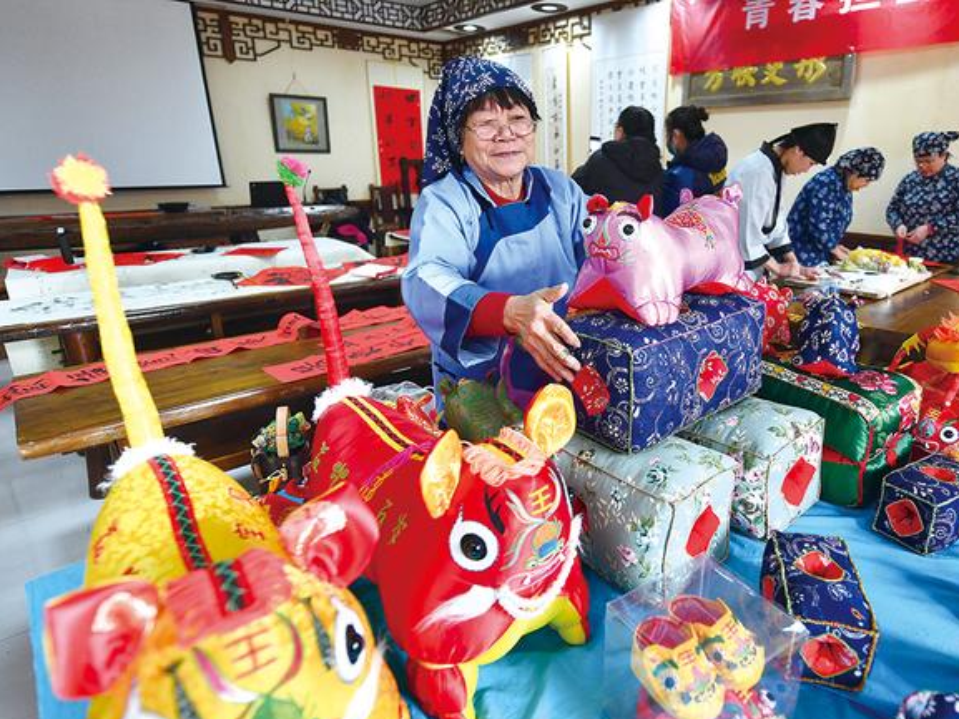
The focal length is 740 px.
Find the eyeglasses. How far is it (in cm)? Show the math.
Location: (499, 127)
Endpoints: (471, 132), (534, 125)
Size in pixels = √((534 − 471)² + (132 − 125)²) = 63 px
True size ≈ 11.9 cm
Distance from the camera = focal length × true size ÷ size in pixels = 740 × 11.9 ÷ 63 = 139.8 cm
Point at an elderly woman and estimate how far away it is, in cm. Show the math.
Location: (492, 236)
Endpoints: (476, 60), (512, 396)
Size in pixels = √((512 − 476)² + (396 − 60)²) = 338 px
True size ≈ 64.4 cm
Distance from the camera = focal length × true size ÷ size in pixels = 740 × 64.4 ÷ 338 = 141.0 cm
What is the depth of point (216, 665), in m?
0.734
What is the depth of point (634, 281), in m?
1.355
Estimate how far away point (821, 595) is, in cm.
122.5
